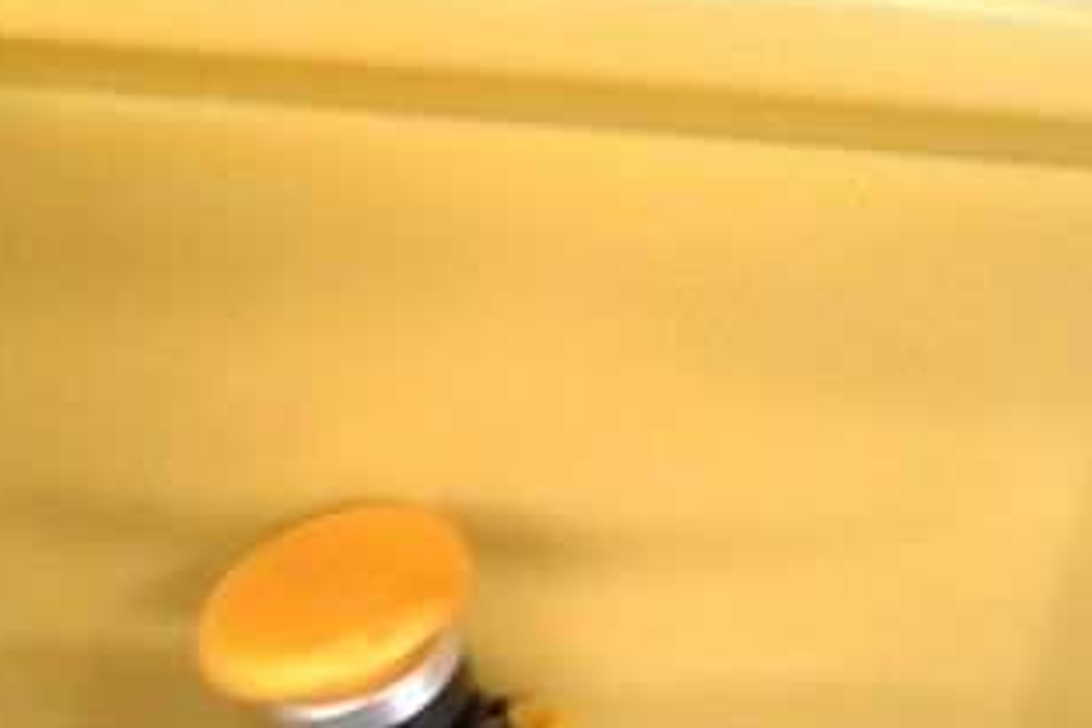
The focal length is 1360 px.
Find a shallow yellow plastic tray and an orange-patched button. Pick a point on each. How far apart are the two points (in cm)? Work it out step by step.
Shallow yellow plastic tray: pixel (939, 397), depth ≈ 20.4 cm
Orange-patched button: pixel (334, 607), depth ≈ 18.6 cm
Difference in the image plane ≈ 9.6 cm
Depth difference = 20.4 - 18.6 = 1.8 cm
Total distance = sqrt(difference in the image plane^2 + depth difference^2) = sqrt(9.6^2 + 1.8^2) = 9.8 cm
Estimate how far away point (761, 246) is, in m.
0.20
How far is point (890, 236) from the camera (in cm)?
19.5
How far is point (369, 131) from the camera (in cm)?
18.6
